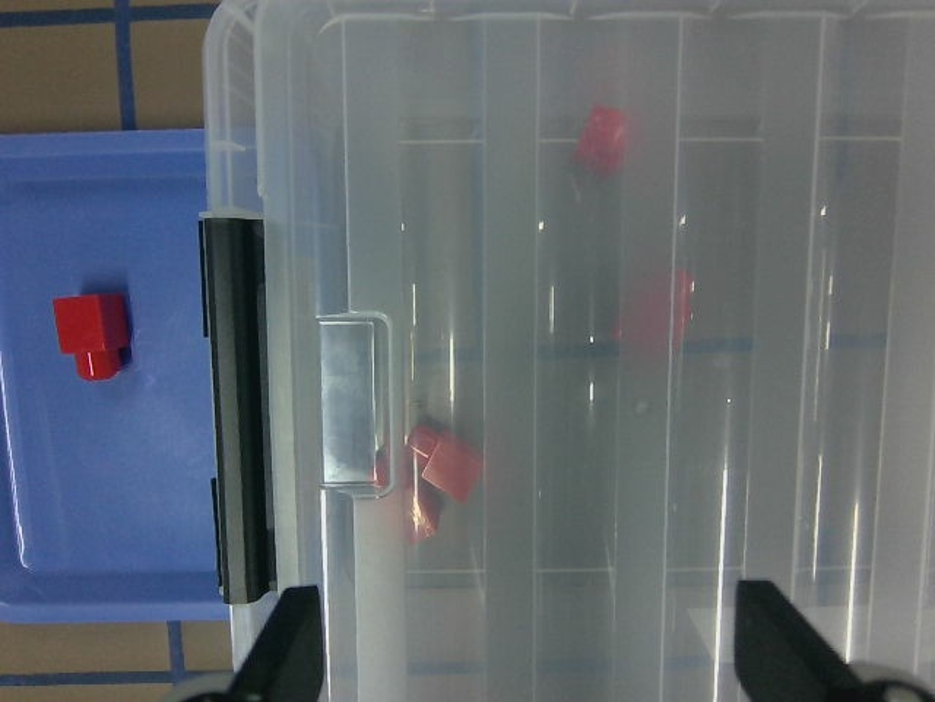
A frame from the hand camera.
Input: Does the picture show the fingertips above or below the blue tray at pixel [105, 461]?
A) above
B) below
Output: B) below
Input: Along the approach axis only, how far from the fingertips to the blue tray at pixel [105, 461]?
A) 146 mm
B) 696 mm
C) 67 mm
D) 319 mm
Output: D) 319 mm
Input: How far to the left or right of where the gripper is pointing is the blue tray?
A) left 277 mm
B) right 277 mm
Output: A) left 277 mm
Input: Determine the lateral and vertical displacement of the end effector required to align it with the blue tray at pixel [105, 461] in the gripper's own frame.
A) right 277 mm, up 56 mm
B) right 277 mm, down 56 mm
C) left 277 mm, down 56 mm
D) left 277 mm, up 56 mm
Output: C) left 277 mm, down 56 mm
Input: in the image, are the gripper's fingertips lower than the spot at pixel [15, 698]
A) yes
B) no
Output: B) no
